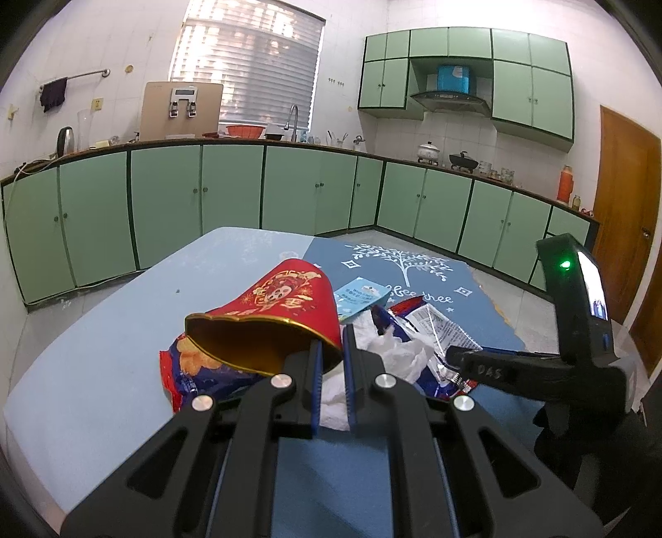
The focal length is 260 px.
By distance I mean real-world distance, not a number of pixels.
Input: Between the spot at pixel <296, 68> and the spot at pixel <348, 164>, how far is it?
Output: 1.15 metres
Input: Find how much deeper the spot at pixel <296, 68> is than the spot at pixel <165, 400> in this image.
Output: 1.70 metres
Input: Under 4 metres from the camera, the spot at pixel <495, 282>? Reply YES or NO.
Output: YES
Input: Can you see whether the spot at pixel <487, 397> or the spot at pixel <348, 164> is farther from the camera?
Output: the spot at pixel <348, 164>
